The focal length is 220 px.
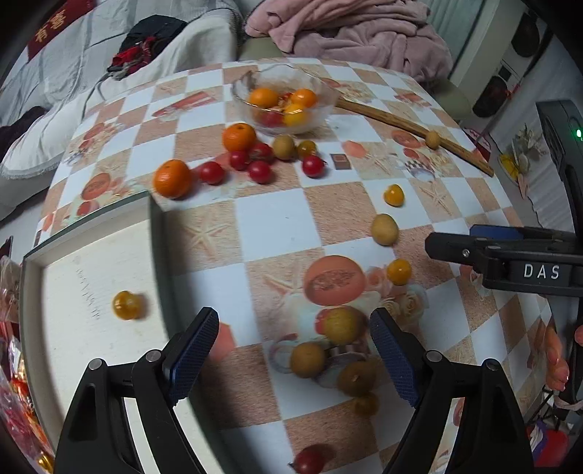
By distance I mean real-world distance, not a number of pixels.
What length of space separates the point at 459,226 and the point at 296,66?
393 millimetres

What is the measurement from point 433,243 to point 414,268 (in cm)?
6.4

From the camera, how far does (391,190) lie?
205 mm

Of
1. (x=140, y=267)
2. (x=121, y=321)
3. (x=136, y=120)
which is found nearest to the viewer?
(x=121, y=321)

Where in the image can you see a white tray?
[54,276]

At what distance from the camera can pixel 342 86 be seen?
1.039 ft

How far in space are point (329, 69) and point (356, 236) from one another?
371mm

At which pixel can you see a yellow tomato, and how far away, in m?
[125,304], 0.131 m

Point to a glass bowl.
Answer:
(317, 85)

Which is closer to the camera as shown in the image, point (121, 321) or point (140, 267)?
point (121, 321)

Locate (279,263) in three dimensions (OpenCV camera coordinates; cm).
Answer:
(-1.2, 1.1, 18.0)

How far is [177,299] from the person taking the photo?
0.522ft

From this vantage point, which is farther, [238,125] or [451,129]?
[451,129]

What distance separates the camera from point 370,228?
0.661 ft

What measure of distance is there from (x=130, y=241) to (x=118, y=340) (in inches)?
3.57

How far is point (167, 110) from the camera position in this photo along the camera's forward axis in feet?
0.84

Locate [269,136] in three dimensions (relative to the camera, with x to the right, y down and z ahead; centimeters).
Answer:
(-2.9, -13.1, 23.9)

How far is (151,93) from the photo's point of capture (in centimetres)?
27.3

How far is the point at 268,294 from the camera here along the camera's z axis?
0.17 metres

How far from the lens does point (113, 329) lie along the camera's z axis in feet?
0.44
